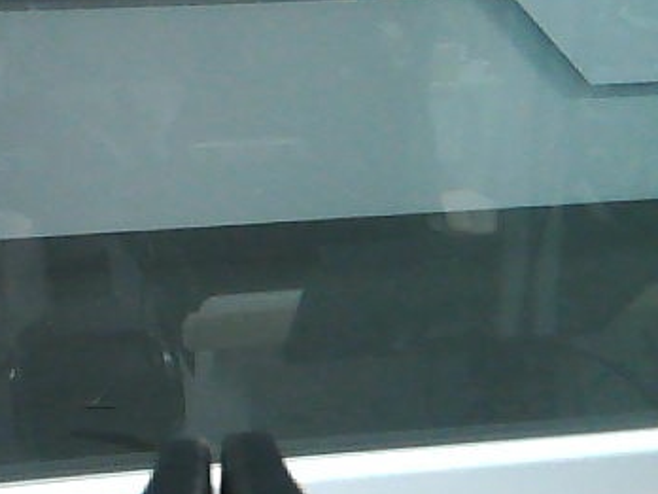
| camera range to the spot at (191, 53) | 90.1 centimetres |
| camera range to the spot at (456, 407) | 59.5 centimetres |
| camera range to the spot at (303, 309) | 74.7 centimetres |
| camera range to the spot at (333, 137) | 96.8 centimetres |
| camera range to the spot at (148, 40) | 88.6 centimetres |
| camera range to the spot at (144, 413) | 57.7 centimetres |
